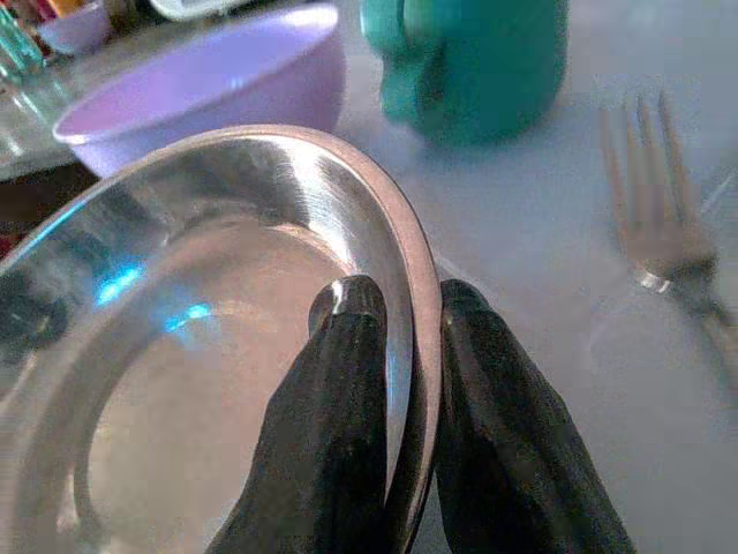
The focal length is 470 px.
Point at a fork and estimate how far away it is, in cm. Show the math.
Position in the image: (667, 245)
Edges: (631, 261), (708, 235)
Apparent size = sqrt((708 - 631)^2 + (261 - 235)^2) = 81 px
True size ≈ 2.2 cm
Distance from the camera = focal length * true size / apparent size = 470 * 2.2 / 81 = 12.8 cm
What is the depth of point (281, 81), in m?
0.162
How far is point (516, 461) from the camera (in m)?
0.058
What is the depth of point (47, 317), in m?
0.171
